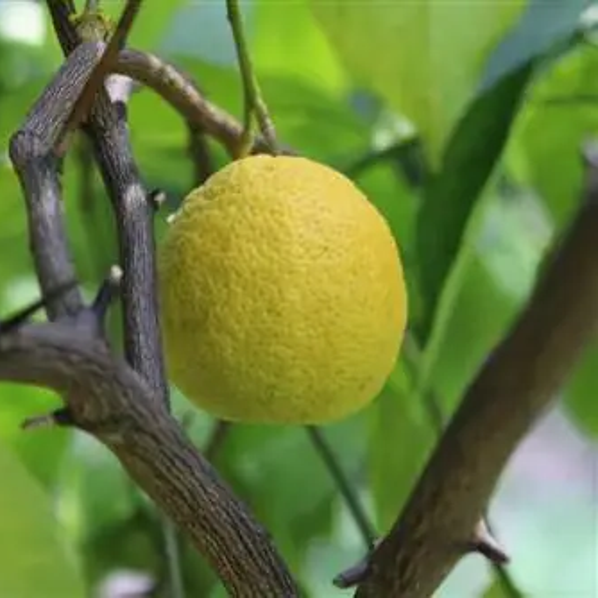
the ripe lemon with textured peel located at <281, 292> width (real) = 0.071 metres.
